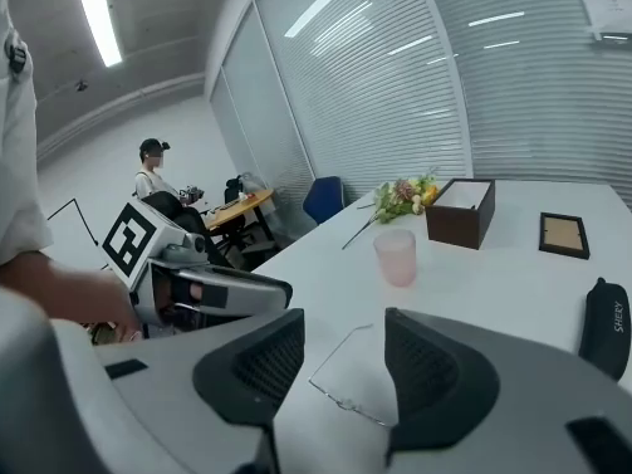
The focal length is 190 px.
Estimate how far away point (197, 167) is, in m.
2.635
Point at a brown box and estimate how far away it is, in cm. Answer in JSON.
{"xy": [454, 225], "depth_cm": 38.5}
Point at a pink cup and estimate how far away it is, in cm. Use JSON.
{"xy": [401, 270], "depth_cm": 33.1}
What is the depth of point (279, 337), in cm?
7.7
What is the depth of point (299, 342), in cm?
9.3
